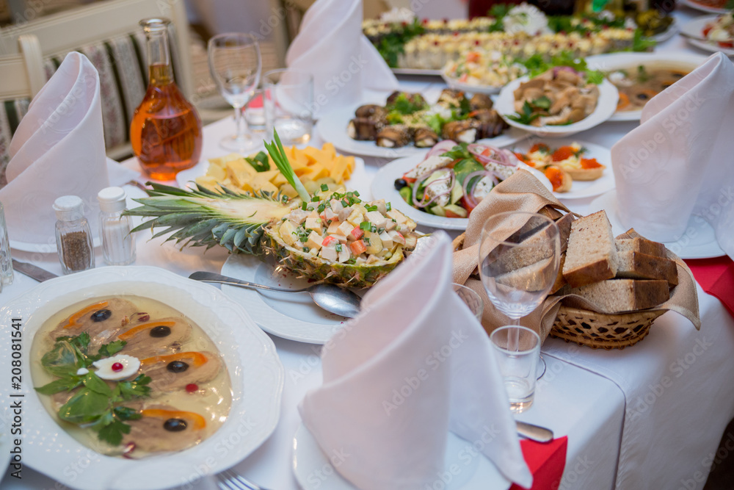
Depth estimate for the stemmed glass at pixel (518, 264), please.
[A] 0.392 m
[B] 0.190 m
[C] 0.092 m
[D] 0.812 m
[D]
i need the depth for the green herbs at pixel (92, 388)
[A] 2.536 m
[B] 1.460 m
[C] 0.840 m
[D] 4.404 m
[C]
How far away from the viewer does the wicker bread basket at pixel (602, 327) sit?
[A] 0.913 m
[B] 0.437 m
[A]
